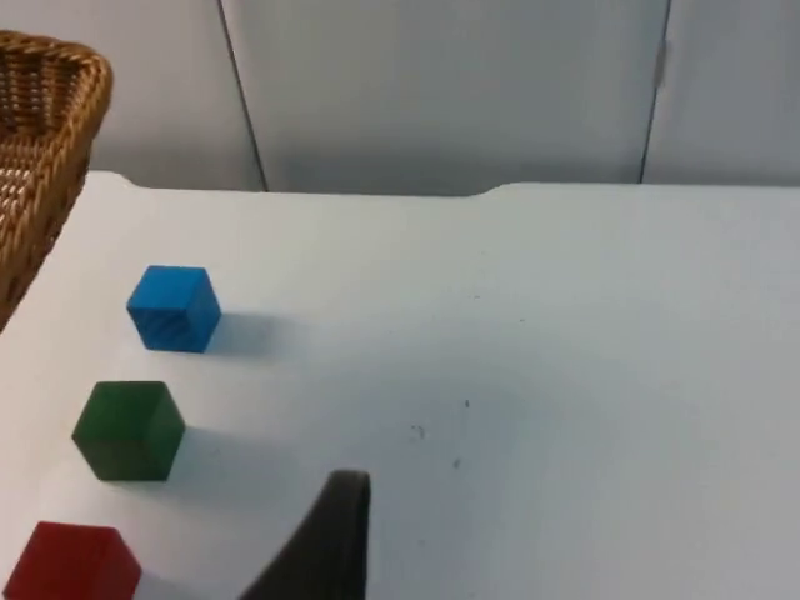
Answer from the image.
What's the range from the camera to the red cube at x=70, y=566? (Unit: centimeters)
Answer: ~43.4 cm
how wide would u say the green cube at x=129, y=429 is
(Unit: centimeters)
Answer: ~7.6 cm
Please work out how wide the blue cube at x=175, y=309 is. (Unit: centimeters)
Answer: ~7.7 cm
